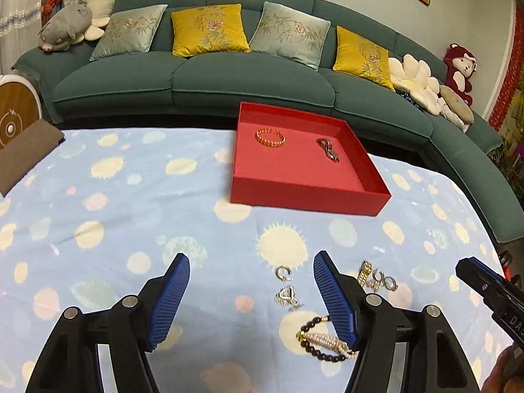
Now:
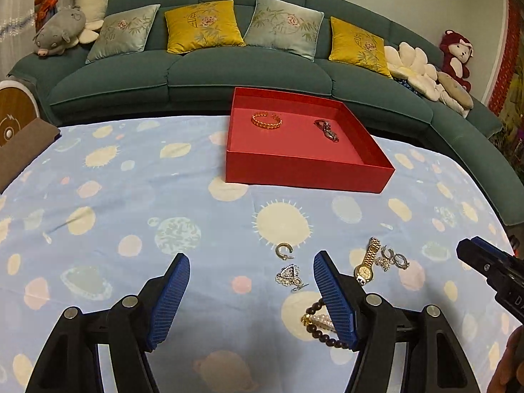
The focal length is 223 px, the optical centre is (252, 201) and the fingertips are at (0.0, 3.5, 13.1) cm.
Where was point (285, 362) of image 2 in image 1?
[281, 374]
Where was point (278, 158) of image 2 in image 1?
[282, 184]
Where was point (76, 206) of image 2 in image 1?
[83, 219]
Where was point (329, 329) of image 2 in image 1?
[321, 344]
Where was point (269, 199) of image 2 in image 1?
[271, 223]
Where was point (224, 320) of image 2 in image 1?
[227, 335]
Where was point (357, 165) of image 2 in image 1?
[356, 192]
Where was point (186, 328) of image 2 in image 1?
[192, 341]
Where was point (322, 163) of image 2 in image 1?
[323, 189]
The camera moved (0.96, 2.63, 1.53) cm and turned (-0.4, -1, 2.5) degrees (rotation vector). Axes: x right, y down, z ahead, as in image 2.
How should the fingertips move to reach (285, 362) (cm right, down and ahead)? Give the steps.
Match in image 1: (281, 374)
Lens distortion: too large to triangulate
Estimated depth ≈ 15.0 cm
Right of the camera ≈ 2.8 cm
Down from the camera ≈ 13.6 cm
Offset = (right, down, depth) - fingertips = (2.8, 13.6, 15.0) - (0.0, 3.5, 13.1) = (2.8, 10.1, 1.9) cm
If I closed now, would that point be between the fingertips? no
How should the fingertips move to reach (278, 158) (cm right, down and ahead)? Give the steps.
Match in image 1: (282, 184)
Lens distortion: small
Without the rotation = (282, 184) rotated by (0.4, 1, -2.5) degrees = (285, 181)
Disparity in y = 181 - 158 = 23 px
Pixels from centre = 181 - 201 = -20 px
Depth = (focal length · move down - pixels from centre · move ahead) / disparity = (223 · 2.63 - (-20) · 1.53) / 23 = (586.49 - (-30.6)) / 23 = 617.09 / 23 = 26.8 cm
Right of the camera = (x - centre x) · depth / focal length = (278 - 252) · 26.8 / 223 = 3.1 cm
Down from the camera = (y - centre y) · depth / focal length = (158 - 201) · 26.8 / 223 = -5.2 cm
Offset = (right, down, depth) - fingertips = (3.1, -5.2, 26.8) - (0.0, 3.5, 13.1) = (3.1, -8.7, 13.7) cm
If I closed now, would that point be between the fingertips? no
